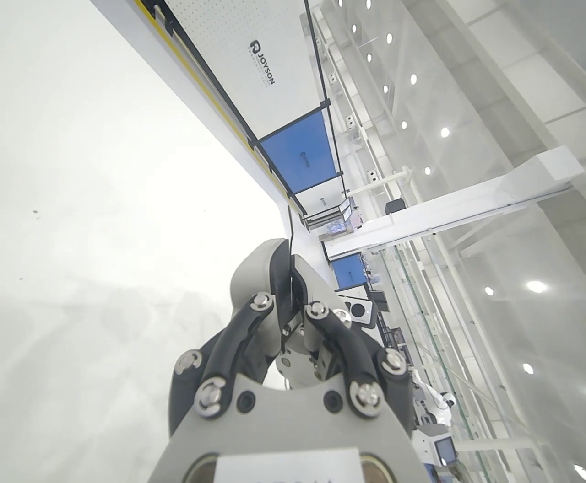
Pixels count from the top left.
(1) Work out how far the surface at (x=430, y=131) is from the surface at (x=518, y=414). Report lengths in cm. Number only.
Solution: 509
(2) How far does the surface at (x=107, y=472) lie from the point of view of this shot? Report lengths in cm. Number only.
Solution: 14
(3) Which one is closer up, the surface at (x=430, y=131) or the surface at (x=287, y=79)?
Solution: surface at (x=287, y=79)
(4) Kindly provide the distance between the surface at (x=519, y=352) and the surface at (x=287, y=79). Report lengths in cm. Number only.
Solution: 506
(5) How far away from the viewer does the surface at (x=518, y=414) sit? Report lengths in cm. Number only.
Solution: 346
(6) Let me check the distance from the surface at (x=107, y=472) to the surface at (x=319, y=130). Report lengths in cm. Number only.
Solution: 243
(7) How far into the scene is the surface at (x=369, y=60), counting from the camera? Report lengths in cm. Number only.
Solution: 440
